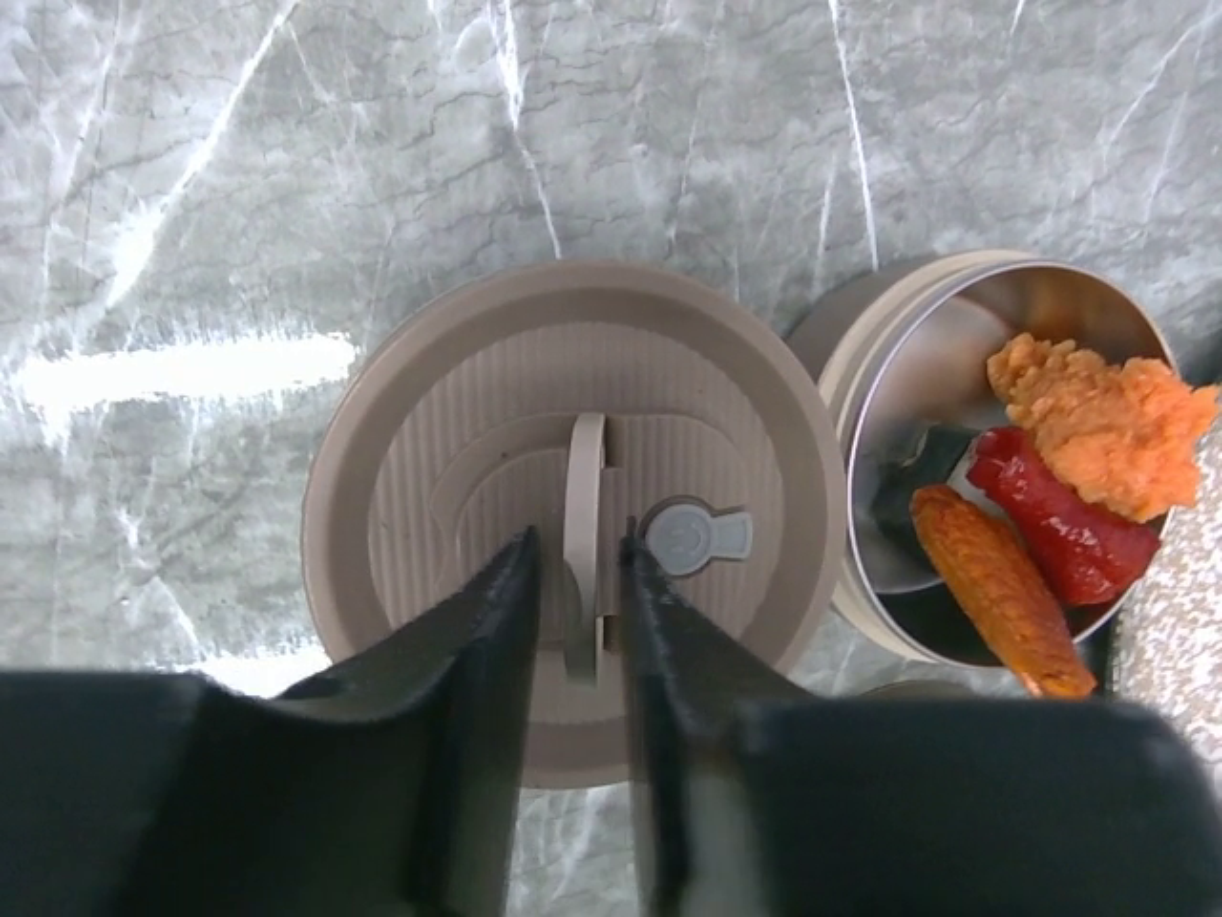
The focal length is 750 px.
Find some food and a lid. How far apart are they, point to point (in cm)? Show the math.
Food: at (982, 562), depth: about 19.4 cm
Lid: at (569, 400), depth: about 15.2 cm
Offset in the image plane: about 11.3 cm
Depth offset = 19.4 - 15.2 = 4.2 cm
Distance = sqrt(offset in the image plane^2 + depth offset^2) = sqrt(11.3^2 + 4.2^2) = 12.1 cm
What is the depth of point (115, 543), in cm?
19.2
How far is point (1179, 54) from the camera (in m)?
0.251
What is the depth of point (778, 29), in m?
0.214
